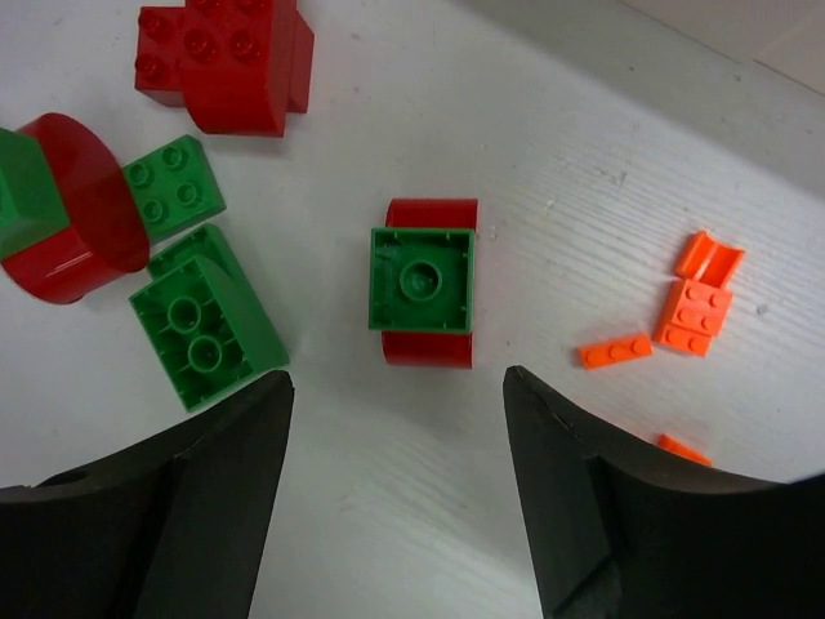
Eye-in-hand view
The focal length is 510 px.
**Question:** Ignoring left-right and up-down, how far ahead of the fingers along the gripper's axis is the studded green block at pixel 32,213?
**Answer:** Roughly 0.041 meters

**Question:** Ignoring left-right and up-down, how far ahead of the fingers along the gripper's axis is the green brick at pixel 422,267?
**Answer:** Roughly 0.031 meters

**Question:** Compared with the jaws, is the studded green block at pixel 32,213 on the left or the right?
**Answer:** Left

